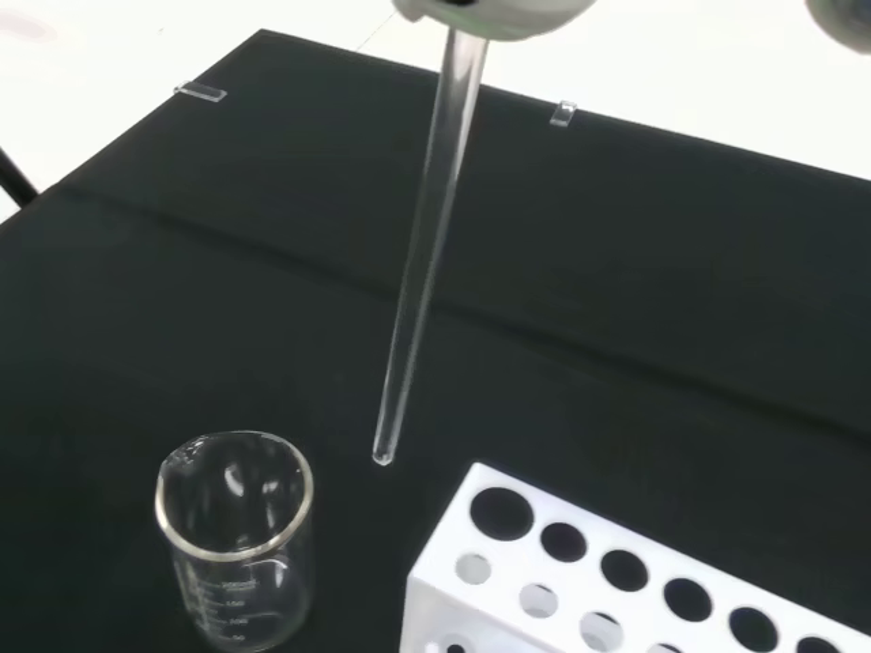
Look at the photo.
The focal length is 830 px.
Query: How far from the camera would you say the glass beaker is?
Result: 41.8 centimetres
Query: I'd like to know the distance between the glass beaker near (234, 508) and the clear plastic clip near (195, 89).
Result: 52.8 centimetres
